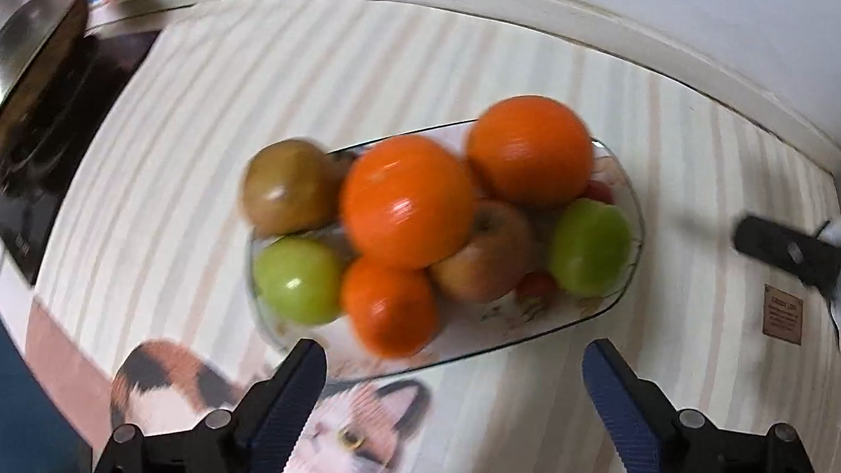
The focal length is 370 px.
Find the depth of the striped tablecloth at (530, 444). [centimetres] It's roughly 21.7 centimetres from the lens.
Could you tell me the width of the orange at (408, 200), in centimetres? Close to 6.3 centimetres.
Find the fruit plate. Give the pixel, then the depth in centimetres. (571, 320), 21.9 centimetres
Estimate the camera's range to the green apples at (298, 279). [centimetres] It's roughly 19.5 centimetres from the lens.
